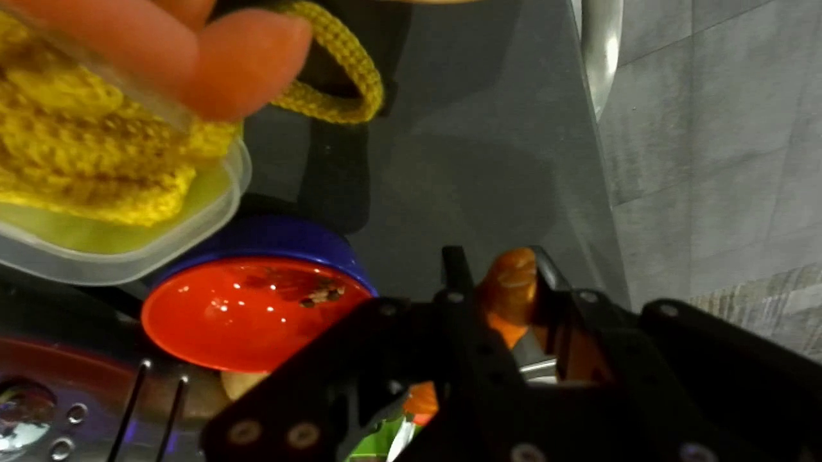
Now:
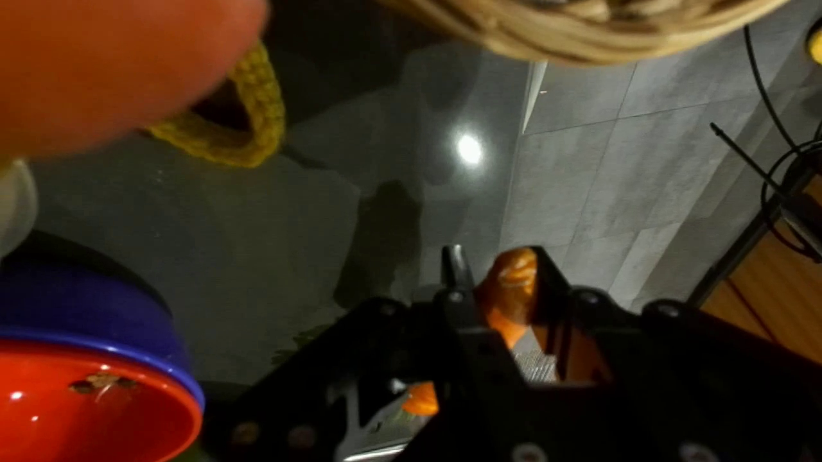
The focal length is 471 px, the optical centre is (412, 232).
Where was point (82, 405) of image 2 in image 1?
[308, 311]
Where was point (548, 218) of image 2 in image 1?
[746, 120]
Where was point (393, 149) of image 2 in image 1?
[470, 83]
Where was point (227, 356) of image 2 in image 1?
[396, 275]
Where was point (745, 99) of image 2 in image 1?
out of view
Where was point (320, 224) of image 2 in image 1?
[432, 156]
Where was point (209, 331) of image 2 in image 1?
[378, 255]
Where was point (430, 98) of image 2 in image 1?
[486, 34]
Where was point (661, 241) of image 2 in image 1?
out of view
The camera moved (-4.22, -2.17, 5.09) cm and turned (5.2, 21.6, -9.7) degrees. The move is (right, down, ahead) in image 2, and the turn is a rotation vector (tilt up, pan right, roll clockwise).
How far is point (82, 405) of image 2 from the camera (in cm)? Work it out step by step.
Same point in image 1: (308, 311)
Lens distortion: small
Corrected for the turn = (308, 311) rotated by (-5.2, -21.6, 9.7) degrees = (70, 335)
Parallax in y = 335 - 405 = -70 px
Pixels from centre = 335 - 232 = 103 px
Depth = (focal length × move down - pixels from centre × move ahead) / parallax = (471 × (-2.17) - 103 × 5.09) / (-70) = (-1022.07 - 524.27) / (-70) = -1546.34 / (-70) = 22.1 cm
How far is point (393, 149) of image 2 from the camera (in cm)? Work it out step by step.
Same point in image 1: (470, 83)
Lens distortion: small
Corrected for the turn = (470, 83) rotated by (-5.2, -21.6, 9.7) degrees = (312, 124)
Parallax in x = 312 - 393 = -81 px
Pixels from centre = 312 - 412 = -100 px
Depth = (focal length × move right - pixels from centre × move ahead) / parallax = (471 × (-4.22) - (-100) × 5.09) / (-81) = (-1987.62 - (-509)) / (-81) = -1478.62 / (-81) = 18.3 cm
